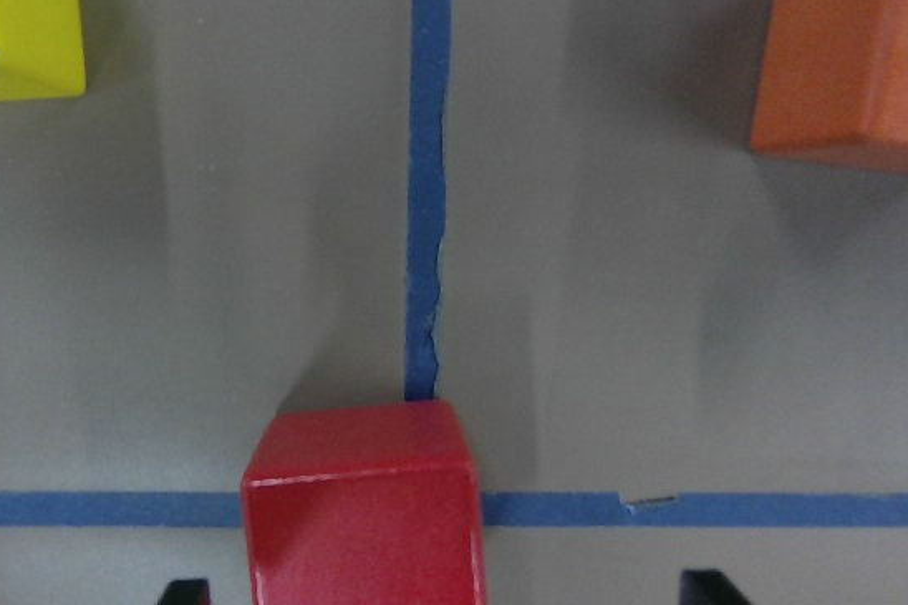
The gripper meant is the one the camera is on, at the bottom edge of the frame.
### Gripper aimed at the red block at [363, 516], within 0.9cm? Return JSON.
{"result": false}

